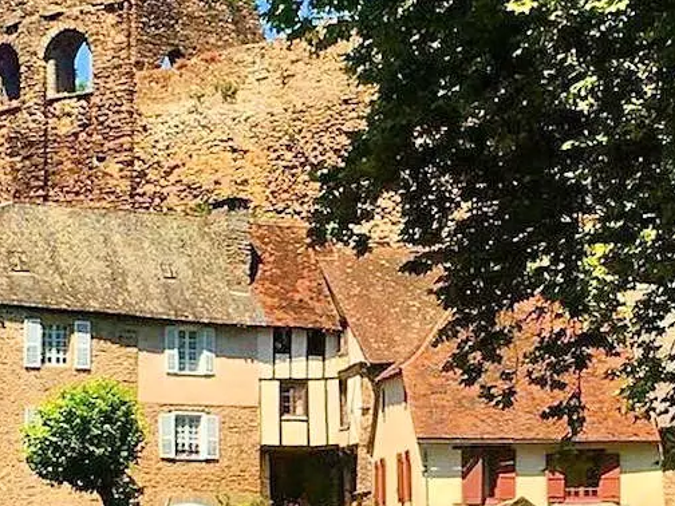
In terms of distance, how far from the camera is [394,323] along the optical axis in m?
47.4

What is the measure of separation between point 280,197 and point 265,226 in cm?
599

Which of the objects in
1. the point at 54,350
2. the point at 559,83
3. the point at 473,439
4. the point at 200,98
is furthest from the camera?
the point at 200,98

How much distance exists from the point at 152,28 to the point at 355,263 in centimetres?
1522

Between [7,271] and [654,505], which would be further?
[7,271]

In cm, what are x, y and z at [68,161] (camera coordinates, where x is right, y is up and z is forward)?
(-816, 277, 6305)

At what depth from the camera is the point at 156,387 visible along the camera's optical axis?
48.0 meters

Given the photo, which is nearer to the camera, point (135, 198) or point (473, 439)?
point (473, 439)

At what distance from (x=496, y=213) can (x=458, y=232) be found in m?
0.74

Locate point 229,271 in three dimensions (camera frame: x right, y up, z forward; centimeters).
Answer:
(-262, -44, 5008)

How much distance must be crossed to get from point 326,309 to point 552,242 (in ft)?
109

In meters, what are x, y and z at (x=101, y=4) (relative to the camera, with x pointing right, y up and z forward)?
(-7.07, 7.41, 62.33)

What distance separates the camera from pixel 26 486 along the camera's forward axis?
46.5m

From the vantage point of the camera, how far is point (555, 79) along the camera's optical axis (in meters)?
15.1

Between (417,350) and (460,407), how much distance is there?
2.41 meters

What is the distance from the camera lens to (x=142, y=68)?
62085mm

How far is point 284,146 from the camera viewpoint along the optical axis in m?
59.1

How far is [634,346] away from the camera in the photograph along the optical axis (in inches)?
666

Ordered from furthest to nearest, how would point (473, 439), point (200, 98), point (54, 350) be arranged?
point (200, 98) > point (54, 350) > point (473, 439)

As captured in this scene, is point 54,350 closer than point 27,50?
Yes

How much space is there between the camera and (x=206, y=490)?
4775cm

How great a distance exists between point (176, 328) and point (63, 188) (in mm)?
15390

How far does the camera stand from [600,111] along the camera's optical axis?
1484 centimetres
